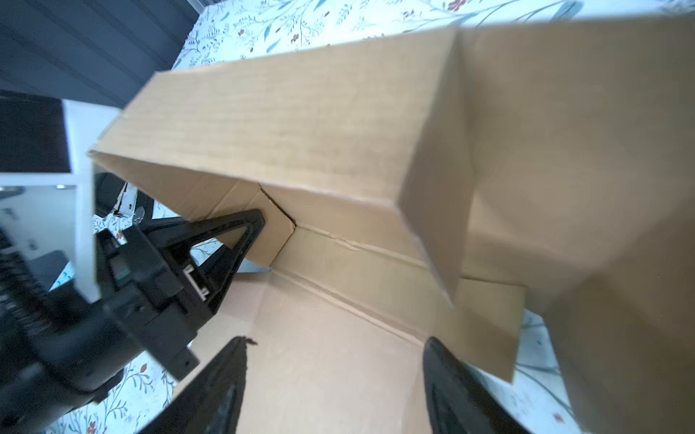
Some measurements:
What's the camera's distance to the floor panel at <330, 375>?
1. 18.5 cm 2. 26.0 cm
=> 1
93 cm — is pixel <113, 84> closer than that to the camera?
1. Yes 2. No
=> 1
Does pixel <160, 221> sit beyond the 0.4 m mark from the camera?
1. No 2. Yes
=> 1
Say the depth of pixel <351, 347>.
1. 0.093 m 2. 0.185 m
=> 2
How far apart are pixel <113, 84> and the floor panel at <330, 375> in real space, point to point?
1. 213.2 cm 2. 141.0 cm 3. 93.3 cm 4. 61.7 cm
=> 4
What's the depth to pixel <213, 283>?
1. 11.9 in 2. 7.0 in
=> 2
